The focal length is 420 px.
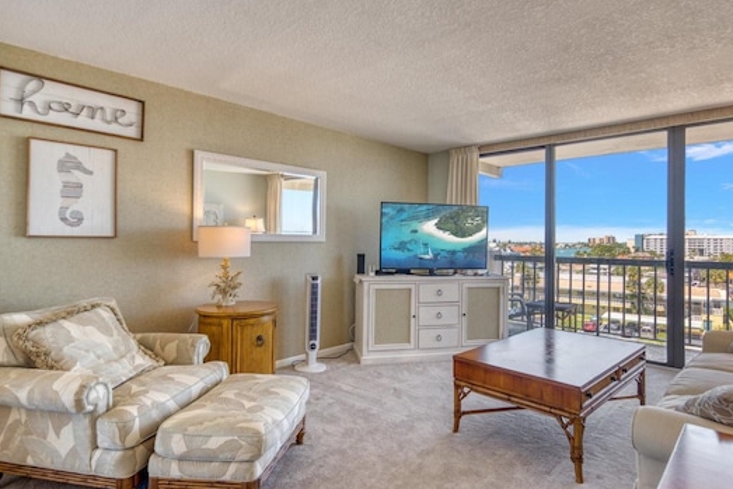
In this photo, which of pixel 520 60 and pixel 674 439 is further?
pixel 520 60

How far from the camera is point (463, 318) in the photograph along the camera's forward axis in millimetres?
4305

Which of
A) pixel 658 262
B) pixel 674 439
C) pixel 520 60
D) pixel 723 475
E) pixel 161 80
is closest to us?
pixel 723 475

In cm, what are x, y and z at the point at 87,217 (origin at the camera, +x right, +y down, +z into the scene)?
(-185, -18, 294)

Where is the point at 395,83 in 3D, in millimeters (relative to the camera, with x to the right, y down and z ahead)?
(222, -1188, 3056)

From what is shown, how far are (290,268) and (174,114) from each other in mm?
1649

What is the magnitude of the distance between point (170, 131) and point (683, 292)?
4.61 m

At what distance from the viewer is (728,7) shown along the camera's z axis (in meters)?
1.87

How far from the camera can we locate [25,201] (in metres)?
2.72

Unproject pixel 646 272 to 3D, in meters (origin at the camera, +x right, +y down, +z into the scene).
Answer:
(2.94, 0.29, 4.23)

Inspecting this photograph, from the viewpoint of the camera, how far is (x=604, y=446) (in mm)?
2362

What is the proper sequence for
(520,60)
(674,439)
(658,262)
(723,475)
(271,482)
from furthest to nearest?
(658,262), (520,60), (271,482), (674,439), (723,475)

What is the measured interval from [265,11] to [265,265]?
2.30 meters

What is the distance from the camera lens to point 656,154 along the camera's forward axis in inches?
155

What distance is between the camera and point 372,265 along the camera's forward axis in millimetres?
4658

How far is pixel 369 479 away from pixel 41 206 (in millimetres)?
2559

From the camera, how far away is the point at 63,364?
209 centimetres

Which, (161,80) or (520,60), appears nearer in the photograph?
(520,60)

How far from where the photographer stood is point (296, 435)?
2407 mm

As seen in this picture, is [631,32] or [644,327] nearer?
[631,32]

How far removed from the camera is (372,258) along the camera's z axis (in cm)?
483

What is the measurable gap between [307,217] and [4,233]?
2.24 meters

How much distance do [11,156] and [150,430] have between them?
193cm
